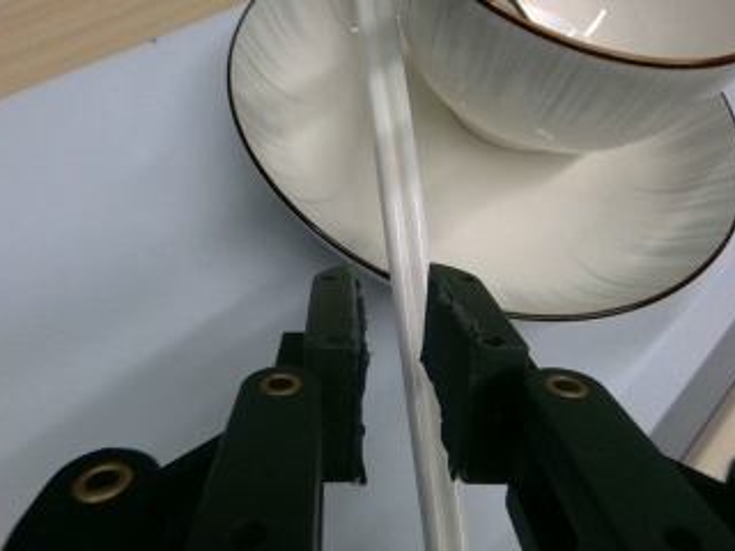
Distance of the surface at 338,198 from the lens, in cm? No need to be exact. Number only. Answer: 18
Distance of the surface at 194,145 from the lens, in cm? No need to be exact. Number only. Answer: 19
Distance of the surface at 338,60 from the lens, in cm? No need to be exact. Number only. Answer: 20
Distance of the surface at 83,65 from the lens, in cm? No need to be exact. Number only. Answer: 20
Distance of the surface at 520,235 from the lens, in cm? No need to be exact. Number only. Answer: 18
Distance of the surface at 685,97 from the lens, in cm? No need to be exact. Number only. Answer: 14
